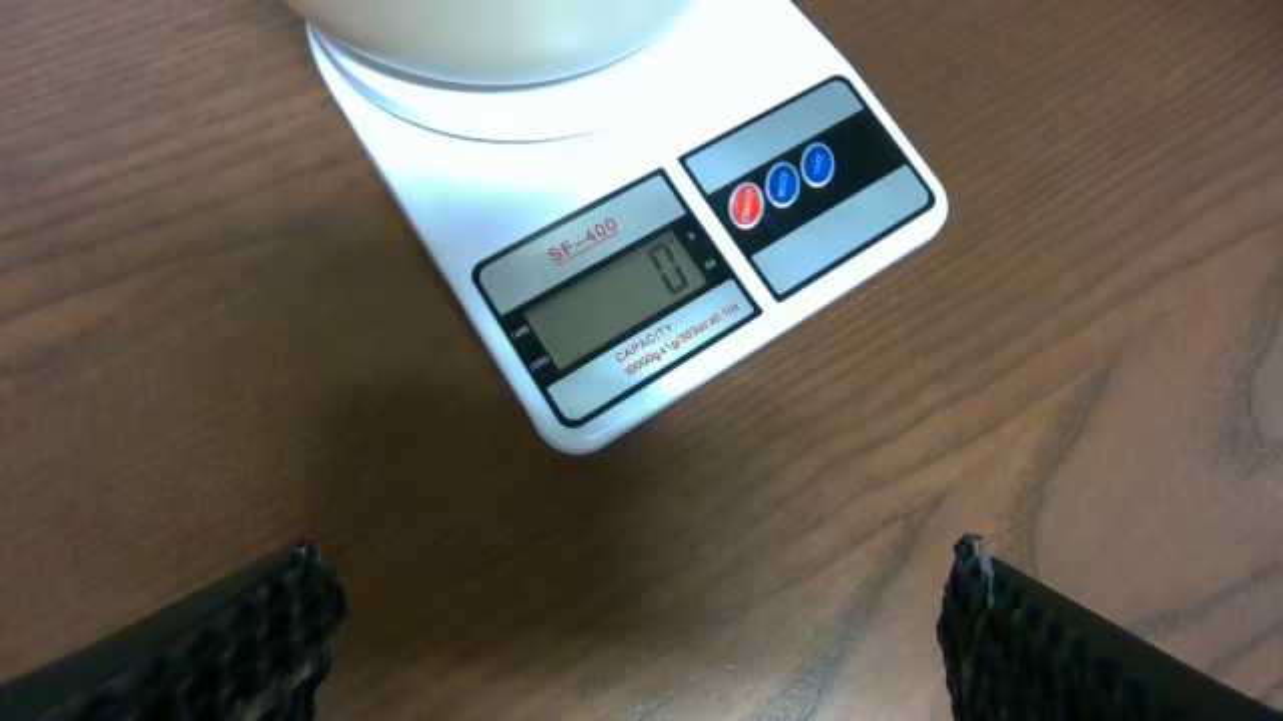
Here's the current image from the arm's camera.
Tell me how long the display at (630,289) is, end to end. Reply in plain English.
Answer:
Along its longest axis, the display at (630,289) measures 5.0 centimetres.
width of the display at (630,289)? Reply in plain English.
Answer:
A gripper closing on the display at (630,289) needs an opening of about 1.9 centimetres.
